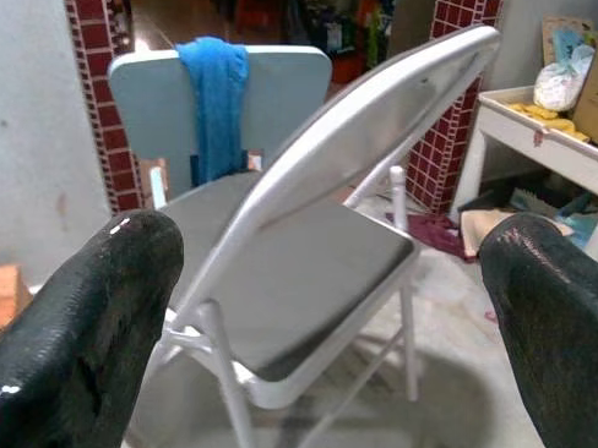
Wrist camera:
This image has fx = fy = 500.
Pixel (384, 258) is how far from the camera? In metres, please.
Close to 0.720 m.

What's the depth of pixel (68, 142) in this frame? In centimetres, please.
Somewhere near 93.9 cm.

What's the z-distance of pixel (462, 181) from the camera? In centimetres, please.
Roughly 138.6 cm from the viewpoint.

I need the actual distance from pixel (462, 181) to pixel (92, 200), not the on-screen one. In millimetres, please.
It's about 962 mm.

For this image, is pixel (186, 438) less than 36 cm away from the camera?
No.

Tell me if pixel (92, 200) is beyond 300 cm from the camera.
No.

